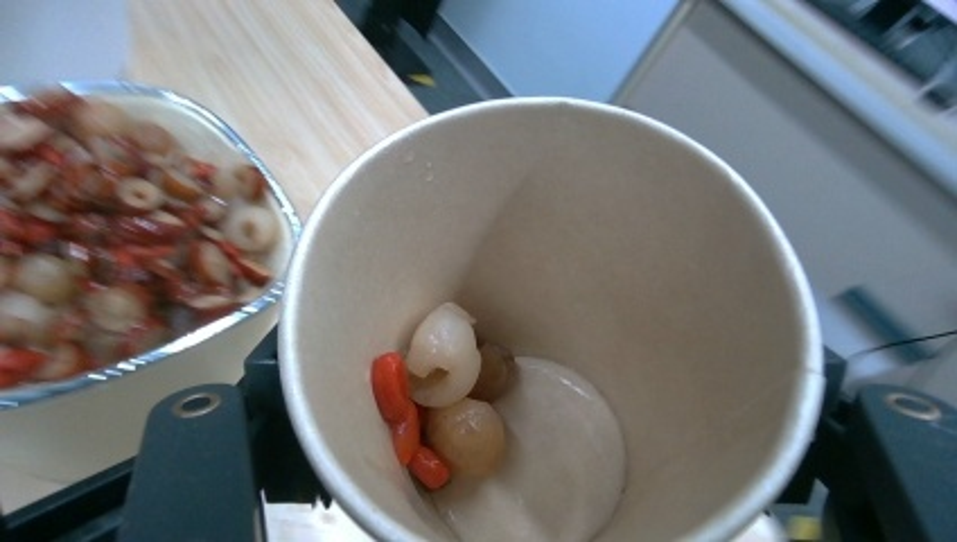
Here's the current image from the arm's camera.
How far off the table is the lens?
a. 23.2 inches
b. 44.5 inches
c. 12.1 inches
c

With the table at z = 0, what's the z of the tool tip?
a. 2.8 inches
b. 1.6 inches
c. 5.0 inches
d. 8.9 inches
d

